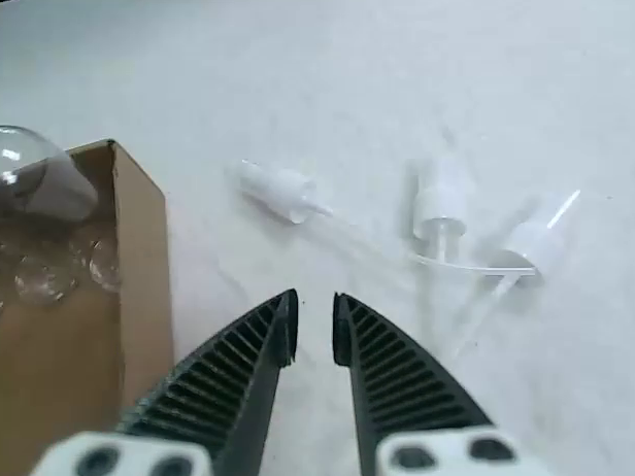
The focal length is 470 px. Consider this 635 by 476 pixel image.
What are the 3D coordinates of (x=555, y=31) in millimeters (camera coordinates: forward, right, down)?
(237, 119, -104)

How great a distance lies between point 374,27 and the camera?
25.7 centimetres

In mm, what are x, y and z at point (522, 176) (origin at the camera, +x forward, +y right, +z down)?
(215, 93, -28)

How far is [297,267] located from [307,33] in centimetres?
13.6

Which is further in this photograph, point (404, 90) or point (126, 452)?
point (404, 90)

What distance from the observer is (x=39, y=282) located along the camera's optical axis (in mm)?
235

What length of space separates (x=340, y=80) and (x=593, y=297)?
15.8cm

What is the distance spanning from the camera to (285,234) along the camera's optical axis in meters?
0.226

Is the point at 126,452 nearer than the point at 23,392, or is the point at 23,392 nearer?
the point at 126,452

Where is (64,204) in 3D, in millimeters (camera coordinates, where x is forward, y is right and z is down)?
(171, -93, -12)

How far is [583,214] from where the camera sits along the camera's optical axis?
0.205 m

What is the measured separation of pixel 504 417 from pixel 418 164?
0.382 feet

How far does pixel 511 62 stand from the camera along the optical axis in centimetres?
23.5

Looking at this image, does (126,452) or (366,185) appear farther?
(366,185)

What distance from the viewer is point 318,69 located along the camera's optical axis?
0.835 ft

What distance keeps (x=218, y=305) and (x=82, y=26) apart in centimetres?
21.5

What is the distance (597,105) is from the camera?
221mm

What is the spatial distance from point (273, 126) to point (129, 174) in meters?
0.081

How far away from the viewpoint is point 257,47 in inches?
10.52

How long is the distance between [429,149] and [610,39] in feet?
0.343

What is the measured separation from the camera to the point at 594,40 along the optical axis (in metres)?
0.231
